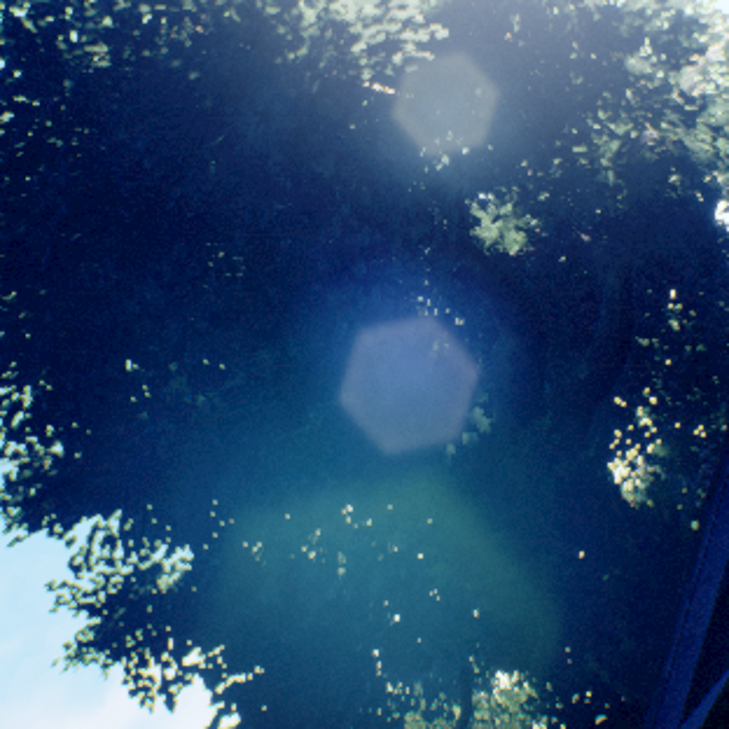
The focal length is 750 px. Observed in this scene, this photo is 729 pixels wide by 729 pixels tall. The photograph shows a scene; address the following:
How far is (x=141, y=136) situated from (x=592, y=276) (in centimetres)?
1714

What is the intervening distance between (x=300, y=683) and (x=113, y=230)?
433 inches

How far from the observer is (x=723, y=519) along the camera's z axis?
4854mm

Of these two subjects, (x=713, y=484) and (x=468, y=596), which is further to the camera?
(x=468, y=596)

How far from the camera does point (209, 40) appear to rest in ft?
36.5

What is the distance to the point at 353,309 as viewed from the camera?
1483 cm

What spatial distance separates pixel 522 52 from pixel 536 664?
46.3ft

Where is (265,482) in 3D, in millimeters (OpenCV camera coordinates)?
(-2344, 2659, 19418)

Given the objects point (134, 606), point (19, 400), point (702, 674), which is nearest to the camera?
point (702, 674)

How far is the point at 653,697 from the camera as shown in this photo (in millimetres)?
4964

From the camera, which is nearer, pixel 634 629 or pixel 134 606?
pixel 634 629

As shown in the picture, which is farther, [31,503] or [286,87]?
[31,503]

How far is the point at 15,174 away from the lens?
42.6ft

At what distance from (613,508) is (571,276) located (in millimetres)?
8381

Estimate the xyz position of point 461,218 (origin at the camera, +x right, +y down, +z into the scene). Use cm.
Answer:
(233, -357, 1744)

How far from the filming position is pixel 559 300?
24.9 meters

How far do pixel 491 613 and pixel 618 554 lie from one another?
12.1 feet

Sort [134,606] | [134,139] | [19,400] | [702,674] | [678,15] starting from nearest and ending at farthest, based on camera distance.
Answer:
[702,674] < [134,139] < [678,15] < [19,400] < [134,606]

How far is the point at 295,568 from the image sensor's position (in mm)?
22596

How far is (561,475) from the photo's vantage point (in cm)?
1931

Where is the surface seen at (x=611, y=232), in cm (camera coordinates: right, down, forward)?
(869, -471, 2526)

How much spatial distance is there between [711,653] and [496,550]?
1312 cm

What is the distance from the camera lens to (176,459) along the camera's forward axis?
20851 mm
